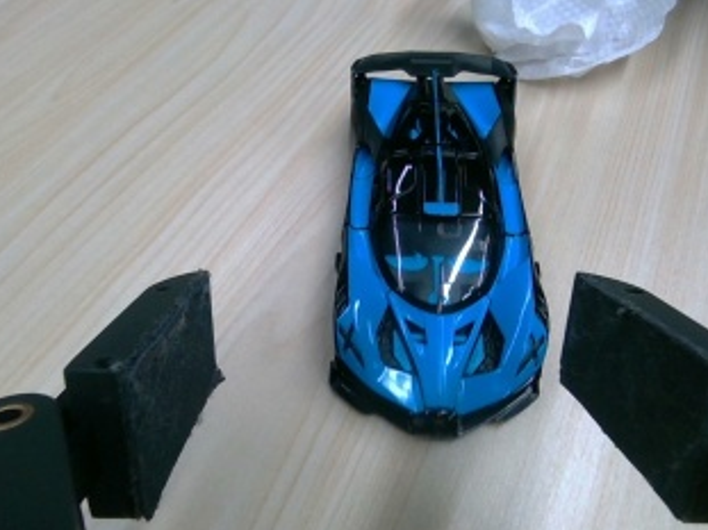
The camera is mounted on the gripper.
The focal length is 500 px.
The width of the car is 6.3 cm.
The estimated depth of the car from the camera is 15.3 cm.
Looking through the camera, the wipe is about 23.1 cm away.
